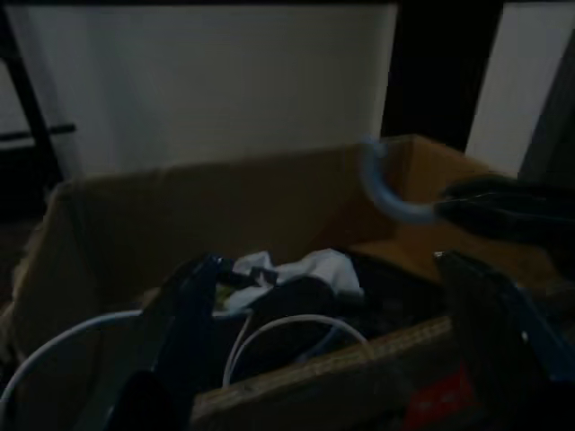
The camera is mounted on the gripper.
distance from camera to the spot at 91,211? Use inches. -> Estimated at 15.4 inches.
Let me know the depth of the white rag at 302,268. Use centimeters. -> I'd say 46.0 centimeters.
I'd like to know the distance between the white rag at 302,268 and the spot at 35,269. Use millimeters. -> Estimated: 282 millimeters.
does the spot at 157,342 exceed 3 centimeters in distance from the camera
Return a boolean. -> True
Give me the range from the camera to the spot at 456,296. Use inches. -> It's 3.8 inches away.
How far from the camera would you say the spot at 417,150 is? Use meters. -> Roughly 0.501 meters from the viewpoint.
